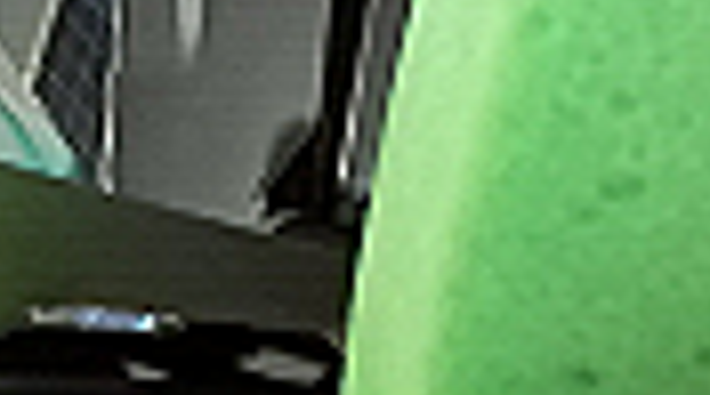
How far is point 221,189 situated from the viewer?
0.547 meters

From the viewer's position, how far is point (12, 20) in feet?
3.647

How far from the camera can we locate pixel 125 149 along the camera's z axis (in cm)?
61.7

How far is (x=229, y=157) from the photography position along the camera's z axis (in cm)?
54.2

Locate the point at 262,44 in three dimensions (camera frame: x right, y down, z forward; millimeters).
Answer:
(-66, -111, 521)

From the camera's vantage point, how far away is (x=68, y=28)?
1140 mm

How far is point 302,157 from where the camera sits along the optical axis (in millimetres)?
485

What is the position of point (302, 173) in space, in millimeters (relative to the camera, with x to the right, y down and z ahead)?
(-35, -16, 485)

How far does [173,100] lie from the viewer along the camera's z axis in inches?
22.85

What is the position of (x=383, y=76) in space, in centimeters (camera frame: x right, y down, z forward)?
(2.1, -8.4, 49.8)

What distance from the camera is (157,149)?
0.592 meters

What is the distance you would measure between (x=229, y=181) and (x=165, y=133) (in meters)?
0.084

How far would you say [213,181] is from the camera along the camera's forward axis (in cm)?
55.2
